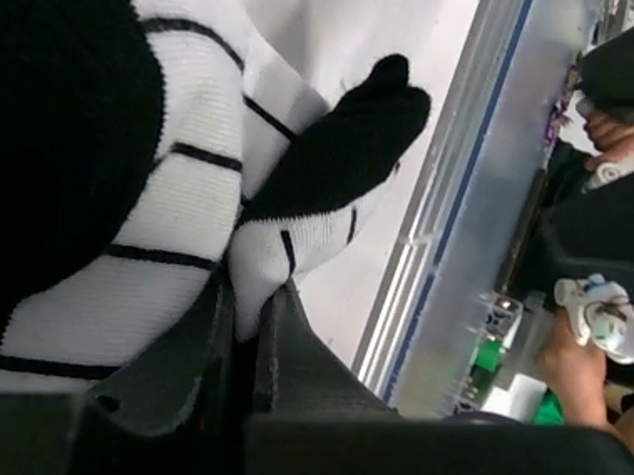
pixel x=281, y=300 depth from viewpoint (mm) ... 121
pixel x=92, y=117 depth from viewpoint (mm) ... 72
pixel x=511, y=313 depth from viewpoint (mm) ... 826
